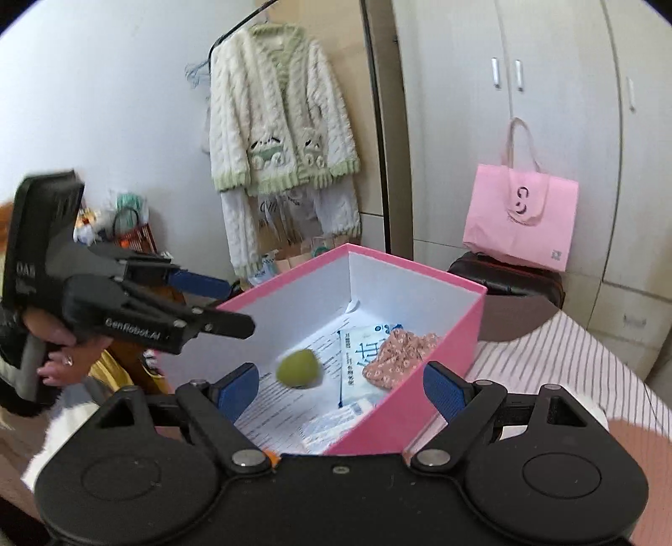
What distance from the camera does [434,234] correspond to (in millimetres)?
1053

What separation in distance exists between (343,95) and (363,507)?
1.350m

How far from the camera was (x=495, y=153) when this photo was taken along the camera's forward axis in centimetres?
78.8

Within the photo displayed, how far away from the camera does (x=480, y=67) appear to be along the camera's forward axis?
67.1 centimetres

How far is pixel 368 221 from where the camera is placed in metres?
1.344

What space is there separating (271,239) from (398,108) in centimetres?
91.7

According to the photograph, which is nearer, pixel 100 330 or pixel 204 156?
pixel 100 330

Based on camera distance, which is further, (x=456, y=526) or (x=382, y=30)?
(x=382, y=30)

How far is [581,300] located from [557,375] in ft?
2.380

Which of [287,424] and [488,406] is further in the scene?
[287,424]

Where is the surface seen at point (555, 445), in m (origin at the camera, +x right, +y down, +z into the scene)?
(0.048, 0.033, 0.051)

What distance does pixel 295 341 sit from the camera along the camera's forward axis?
1.334ft

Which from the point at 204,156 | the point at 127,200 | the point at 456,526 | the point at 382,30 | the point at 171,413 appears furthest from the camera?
the point at 204,156

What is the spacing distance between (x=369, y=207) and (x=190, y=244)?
3.027ft

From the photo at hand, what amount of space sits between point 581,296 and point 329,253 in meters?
0.895

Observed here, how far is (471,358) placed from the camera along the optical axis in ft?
1.121

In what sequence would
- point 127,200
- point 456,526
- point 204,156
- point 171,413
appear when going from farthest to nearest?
point 204,156, point 127,200, point 171,413, point 456,526

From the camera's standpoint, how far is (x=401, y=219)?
4.177ft

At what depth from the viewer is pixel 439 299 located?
1.135ft

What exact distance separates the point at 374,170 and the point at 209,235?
3.028 ft

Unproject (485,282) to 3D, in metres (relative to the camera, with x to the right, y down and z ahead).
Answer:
(0.403, -0.037, 0.798)

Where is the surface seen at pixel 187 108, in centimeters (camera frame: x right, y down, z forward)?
(-74.1, -91.6, 119.2)

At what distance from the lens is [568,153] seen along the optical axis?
64.3cm
